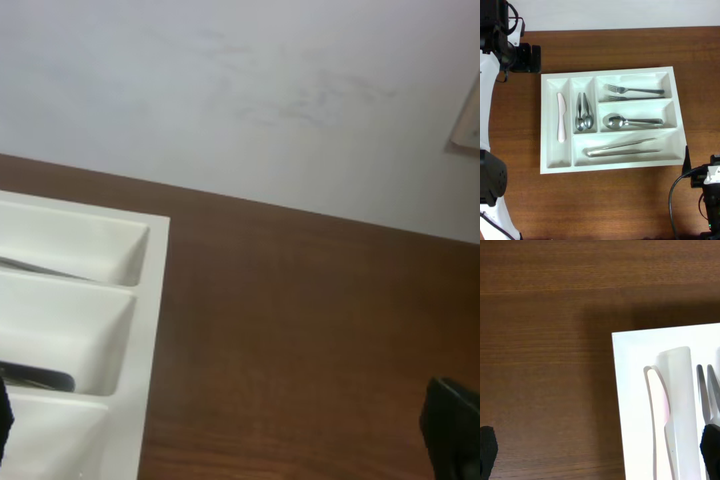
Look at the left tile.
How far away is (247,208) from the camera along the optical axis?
60.6cm

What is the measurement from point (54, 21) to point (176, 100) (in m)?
0.173

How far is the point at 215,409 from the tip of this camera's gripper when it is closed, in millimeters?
218

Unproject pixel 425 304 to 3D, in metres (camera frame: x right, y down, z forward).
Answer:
(0.205, 0.072, 0.492)

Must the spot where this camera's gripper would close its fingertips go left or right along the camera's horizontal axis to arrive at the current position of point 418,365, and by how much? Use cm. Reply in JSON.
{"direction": "right", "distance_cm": 16.4}

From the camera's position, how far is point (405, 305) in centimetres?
48.1

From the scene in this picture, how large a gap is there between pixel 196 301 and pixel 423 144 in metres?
0.406

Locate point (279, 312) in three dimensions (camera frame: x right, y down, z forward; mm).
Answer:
(36, 69, 414)

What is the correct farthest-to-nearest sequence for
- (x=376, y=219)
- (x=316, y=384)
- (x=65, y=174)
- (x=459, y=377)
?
(x=376, y=219)
(x=65, y=174)
(x=459, y=377)
(x=316, y=384)

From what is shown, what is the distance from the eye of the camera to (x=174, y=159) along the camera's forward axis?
1.967 ft

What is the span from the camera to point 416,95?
1.883 feet

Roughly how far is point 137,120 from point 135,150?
4.1 cm

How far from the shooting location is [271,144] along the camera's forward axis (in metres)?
0.596

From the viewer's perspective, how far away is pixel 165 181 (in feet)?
2.016

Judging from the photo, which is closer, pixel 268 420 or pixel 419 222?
pixel 268 420

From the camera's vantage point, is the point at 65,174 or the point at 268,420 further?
the point at 65,174

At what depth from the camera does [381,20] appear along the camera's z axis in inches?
20.79

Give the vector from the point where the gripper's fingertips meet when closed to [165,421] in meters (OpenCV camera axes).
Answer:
(-0.042, 0.084, 0.183)

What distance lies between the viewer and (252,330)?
0.380 metres

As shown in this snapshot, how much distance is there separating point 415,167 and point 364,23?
0.684 ft

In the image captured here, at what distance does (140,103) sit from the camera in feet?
1.833

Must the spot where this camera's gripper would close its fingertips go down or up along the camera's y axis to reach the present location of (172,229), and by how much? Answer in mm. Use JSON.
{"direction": "up", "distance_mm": 46}

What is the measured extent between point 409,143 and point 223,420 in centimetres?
47.2

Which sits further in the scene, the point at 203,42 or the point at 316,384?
the point at 203,42

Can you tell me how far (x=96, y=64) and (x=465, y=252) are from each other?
1.888 ft

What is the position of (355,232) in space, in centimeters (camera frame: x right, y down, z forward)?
(16.1, -1.0, 62.0)

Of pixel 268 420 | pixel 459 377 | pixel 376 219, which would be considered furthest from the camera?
pixel 376 219
